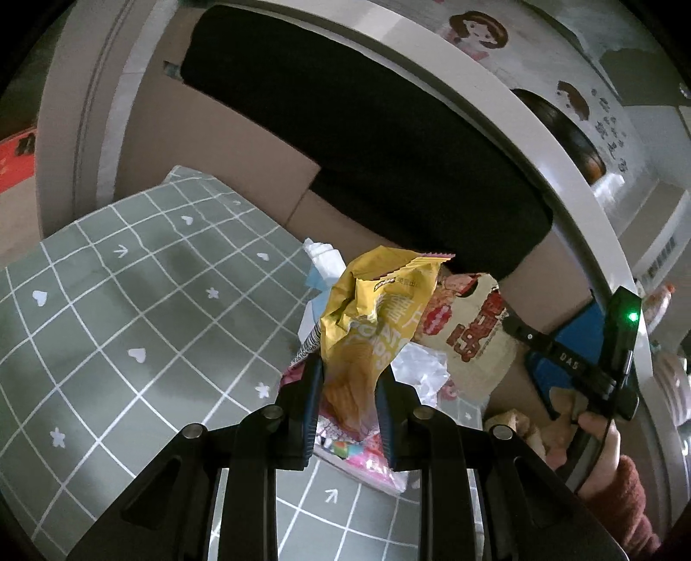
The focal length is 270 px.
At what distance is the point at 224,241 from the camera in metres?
0.282

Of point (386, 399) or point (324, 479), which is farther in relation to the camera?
point (324, 479)

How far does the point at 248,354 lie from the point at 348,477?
0.138 m

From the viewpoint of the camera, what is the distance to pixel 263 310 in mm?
256

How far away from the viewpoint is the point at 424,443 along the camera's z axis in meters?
0.066

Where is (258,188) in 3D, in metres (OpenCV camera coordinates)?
(-0.132, -0.156, 0.368)

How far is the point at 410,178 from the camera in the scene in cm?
29.4

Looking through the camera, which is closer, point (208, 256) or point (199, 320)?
point (199, 320)

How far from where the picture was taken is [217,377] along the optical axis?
0.182 meters

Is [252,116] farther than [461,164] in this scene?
Yes

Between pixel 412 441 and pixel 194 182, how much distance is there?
1.270 feet

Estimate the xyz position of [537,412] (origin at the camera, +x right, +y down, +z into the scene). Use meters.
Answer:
(0.428, 0.270, 0.436)

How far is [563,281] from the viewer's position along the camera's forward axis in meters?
0.303

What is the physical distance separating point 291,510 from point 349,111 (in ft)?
1.317

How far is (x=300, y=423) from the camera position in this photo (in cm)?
7.2

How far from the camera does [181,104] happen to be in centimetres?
31.7

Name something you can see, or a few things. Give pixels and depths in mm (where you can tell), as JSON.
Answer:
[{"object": "pink wrapper", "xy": [359, 453], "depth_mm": 184}, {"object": "cardboard box", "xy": [225, 147], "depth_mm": 344}, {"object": "crumpled yellow chip bag", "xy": [376, 319]}, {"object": "green checked mat", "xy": [130, 311], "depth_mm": 160}]

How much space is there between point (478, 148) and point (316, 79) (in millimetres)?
217
